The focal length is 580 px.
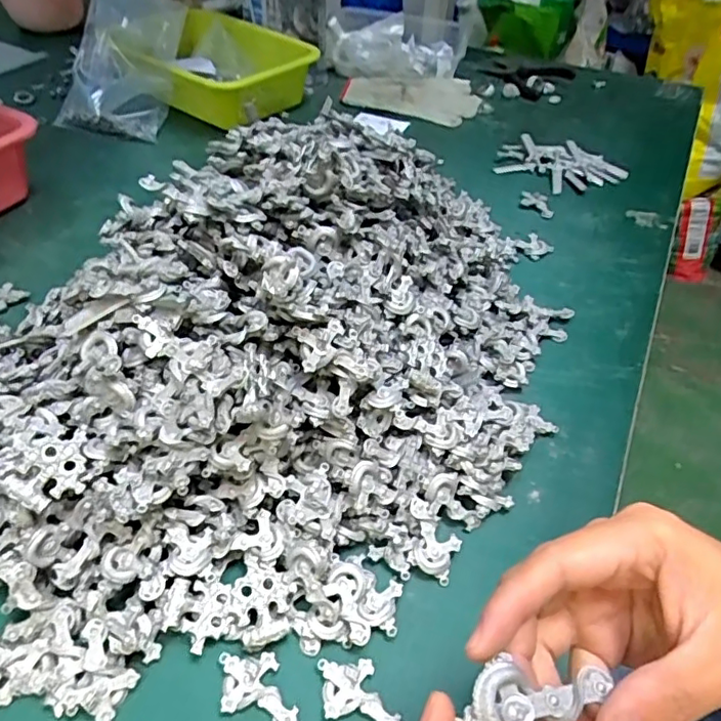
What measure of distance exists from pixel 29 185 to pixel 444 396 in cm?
54.1

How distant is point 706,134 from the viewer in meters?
1.615

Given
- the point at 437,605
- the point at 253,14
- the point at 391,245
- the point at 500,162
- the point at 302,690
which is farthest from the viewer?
the point at 253,14

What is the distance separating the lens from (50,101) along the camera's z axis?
84.9 centimetres

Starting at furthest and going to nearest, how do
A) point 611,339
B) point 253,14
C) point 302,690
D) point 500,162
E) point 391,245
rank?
1. point 253,14
2. point 500,162
3. point 611,339
4. point 391,245
5. point 302,690

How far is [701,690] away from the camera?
0.165m

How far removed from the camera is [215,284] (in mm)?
373

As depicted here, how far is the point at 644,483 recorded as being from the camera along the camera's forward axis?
1307 mm

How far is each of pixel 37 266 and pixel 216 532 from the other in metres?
0.378

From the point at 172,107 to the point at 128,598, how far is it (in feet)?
2.247

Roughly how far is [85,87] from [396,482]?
723 millimetres

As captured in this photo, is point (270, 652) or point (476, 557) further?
point (476, 557)

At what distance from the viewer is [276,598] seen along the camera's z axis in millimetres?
319

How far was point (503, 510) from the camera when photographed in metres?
0.378

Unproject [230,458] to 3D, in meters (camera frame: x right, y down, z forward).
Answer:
(-0.074, 0.057, 0.339)

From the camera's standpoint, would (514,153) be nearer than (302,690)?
No

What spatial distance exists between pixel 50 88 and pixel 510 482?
2.879ft

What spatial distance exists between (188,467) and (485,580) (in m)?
0.188

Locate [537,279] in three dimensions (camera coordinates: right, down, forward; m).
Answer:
(0.170, -0.077, 0.556)

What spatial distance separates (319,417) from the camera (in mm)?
351

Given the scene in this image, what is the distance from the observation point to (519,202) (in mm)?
673

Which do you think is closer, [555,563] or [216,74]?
[555,563]

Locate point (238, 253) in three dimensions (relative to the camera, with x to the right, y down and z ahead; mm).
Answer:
(-77, -67, 375)
